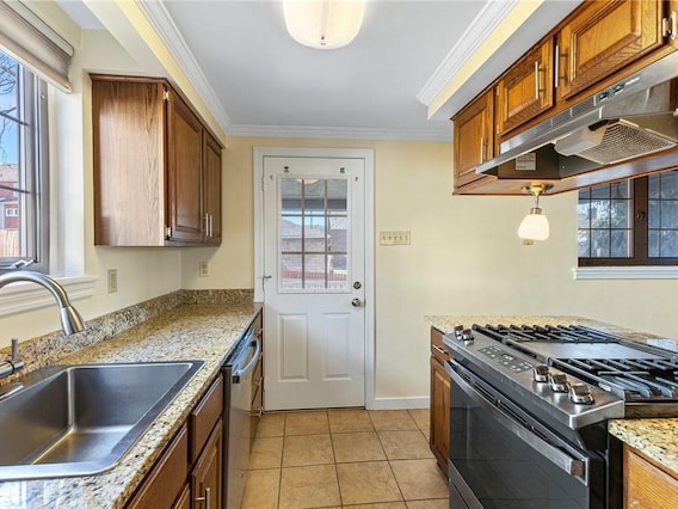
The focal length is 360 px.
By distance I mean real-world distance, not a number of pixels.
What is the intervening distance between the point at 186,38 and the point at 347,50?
736 millimetres

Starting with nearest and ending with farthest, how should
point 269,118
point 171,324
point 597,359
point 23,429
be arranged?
point 23,429 < point 597,359 < point 171,324 < point 269,118

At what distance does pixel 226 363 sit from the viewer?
4.78 ft

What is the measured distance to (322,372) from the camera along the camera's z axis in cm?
290

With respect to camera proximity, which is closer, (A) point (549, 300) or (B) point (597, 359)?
(B) point (597, 359)

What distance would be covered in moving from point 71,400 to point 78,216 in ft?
2.61

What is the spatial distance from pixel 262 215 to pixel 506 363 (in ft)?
6.80

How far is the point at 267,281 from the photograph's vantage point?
9.29ft

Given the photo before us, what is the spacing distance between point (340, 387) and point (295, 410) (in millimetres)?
405

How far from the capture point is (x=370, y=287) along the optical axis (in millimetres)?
2909

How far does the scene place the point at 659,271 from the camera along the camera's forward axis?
3.08 metres

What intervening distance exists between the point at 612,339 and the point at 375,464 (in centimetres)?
145

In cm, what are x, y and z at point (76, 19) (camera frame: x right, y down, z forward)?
(-115, -103, 154)

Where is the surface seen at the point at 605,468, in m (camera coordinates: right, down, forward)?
(0.65, 0.53, 0.90)

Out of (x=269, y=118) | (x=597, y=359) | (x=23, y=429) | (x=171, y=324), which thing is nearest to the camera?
(x=23, y=429)

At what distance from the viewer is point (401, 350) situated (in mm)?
2963

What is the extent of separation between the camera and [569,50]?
125cm

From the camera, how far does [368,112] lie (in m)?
2.52

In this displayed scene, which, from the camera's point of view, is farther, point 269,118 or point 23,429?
point 269,118

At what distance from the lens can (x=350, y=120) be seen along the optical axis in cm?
266

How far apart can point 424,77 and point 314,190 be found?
3.93 feet

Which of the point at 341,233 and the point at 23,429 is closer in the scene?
the point at 23,429

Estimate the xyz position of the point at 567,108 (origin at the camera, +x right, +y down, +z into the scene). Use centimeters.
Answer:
(78, -50, 125)
